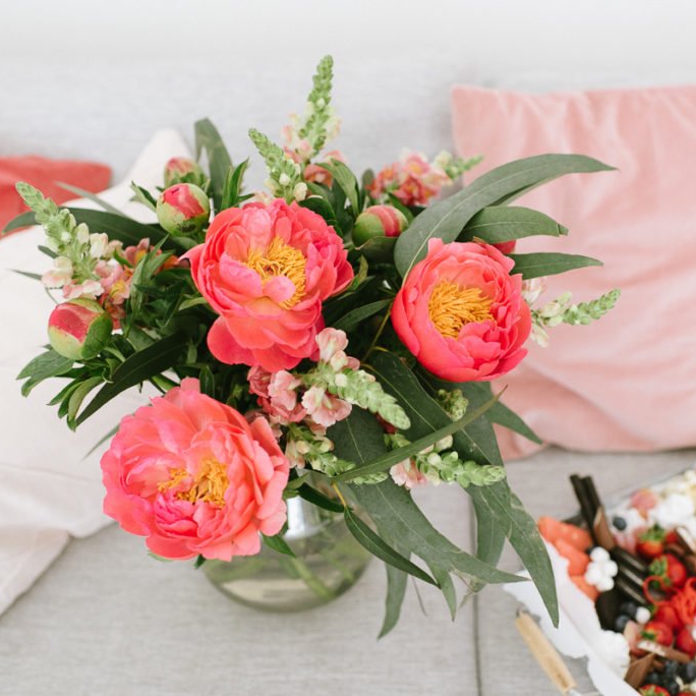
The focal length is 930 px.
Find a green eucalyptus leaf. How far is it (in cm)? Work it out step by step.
Pixel: (482, 198)
Endpoints: (397, 246), (578, 155)
Span in the image = sqrt((578 - 397)^2 + (246 - 155)^2) = 203 px
Actual span ≈ 14.5 cm
Depth = focal length * actual span / span in the image = 930 * 14.5 / 203 = 66.4 cm
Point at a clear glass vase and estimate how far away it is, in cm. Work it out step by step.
Pixel: (297, 573)
Endpoints: (220, 590), (357, 544)
Span in the image = sqrt((357 - 220)^2 + (590 - 544)^2) = 145 px
Actual span ≈ 13.1 cm
Depth = focal length * actual span / span in the image = 930 * 13.1 / 145 = 84.0 cm
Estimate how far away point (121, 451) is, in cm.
56.1
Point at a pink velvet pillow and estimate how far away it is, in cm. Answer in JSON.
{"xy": [679, 249], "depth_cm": 101.6}
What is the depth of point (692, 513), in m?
0.95
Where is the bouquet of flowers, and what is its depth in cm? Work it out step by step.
Pixel: (306, 345)
Endpoints: (48, 324), (598, 315)
Span in the image = sqrt((598 - 48)^2 + (324 - 315)^2) = 550 px
Actual span ≈ 36.8 cm
Depth = focal length * actual span / span in the image = 930 * 36.8 / 550 = 62.2 cm
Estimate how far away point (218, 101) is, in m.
1.13
